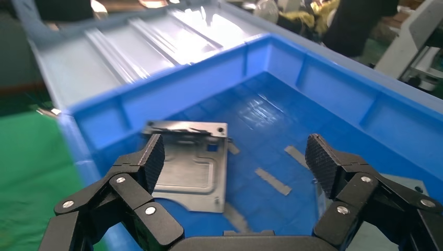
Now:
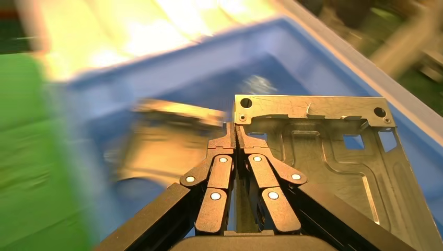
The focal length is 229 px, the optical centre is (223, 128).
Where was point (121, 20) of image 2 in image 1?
[122, 63]
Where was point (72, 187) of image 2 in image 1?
hidden
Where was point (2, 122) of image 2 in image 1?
[7, 179]
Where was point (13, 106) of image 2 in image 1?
[20, 163]
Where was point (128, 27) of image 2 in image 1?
[128, 69]
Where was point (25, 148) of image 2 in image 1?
[29, 203]
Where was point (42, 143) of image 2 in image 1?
[47, 196]
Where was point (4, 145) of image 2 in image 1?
[8, 202]
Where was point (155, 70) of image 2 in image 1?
[156, 93]
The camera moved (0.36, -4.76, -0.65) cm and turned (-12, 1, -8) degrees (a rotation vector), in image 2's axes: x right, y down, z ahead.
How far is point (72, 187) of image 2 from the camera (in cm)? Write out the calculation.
In image 1: hidden, so can't triangulate
Depth by eye ≈ 49.4 cm
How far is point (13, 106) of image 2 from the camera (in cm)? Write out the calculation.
In image 1: (20, 163)
Lens distortion: small
With the camera's turn undone = (20, 163) rotated by (12, -1, 8) degrees = (13, 86)
Disparity in y = 86 − 106 = -20 px
Pixels from centre = 86 − 128 = -42 px
Depth = (focal length × move down − pixels from centre × move ahead) ÷ disparity = (229 × (-4.76) − (-42) × (-0.65)) ÷ (-20) = (-1090.04 − 27.3) ÷ (-20) = -1117.34 ÷ (-20) = 55.9 cm
